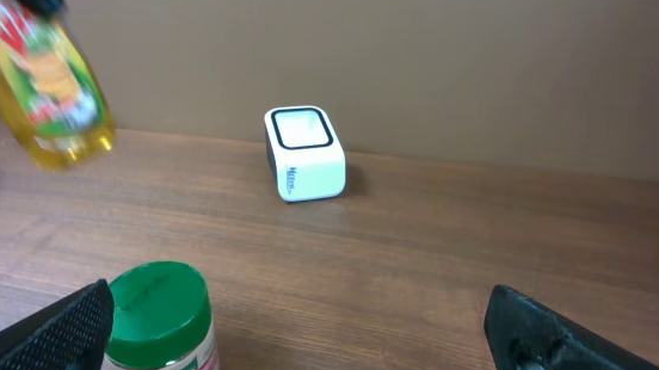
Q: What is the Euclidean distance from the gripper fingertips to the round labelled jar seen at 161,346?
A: 12.6 centimeters
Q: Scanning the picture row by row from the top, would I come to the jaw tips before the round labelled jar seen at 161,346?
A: yes
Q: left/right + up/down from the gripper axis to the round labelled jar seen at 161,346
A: left by 6.7 centimeters, then down by 8.8 centimeters
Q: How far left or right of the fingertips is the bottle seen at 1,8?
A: left by 16.6 centimeters
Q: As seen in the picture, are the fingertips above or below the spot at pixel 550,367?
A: above
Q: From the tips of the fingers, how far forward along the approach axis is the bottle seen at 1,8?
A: 15.5 centimeters
